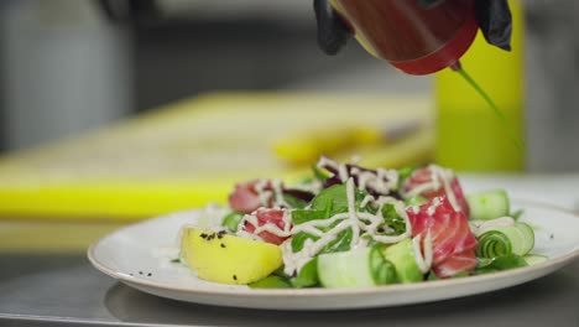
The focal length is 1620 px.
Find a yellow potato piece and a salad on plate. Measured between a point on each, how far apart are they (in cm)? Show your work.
Yellow potato piece: at (228, 257), depth ~ 85.1 cm
Salad on plate: at (358, 229), depth ~ 85.2 cm
Difference across the image ~ 7.0 cm
Depth difference = 85.2 - 85.1 = 0.1 cm
Straight-line distance = sqrt(difference across the image**2 + depth difference**2) = sqrt(7.0**2 + 0.1**2) = 7.0 cm
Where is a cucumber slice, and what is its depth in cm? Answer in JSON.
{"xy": [355, 269], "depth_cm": 81.4}
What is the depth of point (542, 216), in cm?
96.9
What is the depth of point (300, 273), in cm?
83.4
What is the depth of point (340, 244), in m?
0.85
